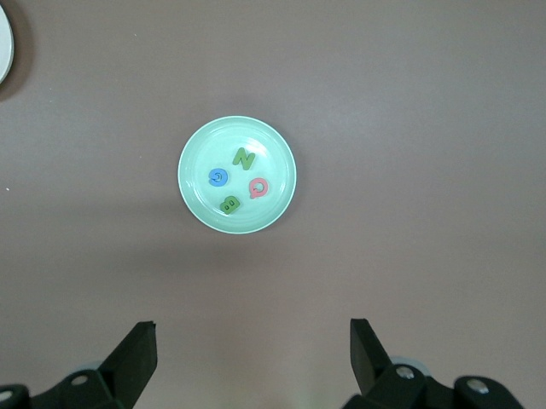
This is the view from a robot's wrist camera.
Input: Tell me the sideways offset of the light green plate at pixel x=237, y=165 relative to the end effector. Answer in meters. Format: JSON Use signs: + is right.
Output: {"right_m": -0.050}
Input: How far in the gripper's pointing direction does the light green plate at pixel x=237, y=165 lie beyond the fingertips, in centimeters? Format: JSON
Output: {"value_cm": 42.0}
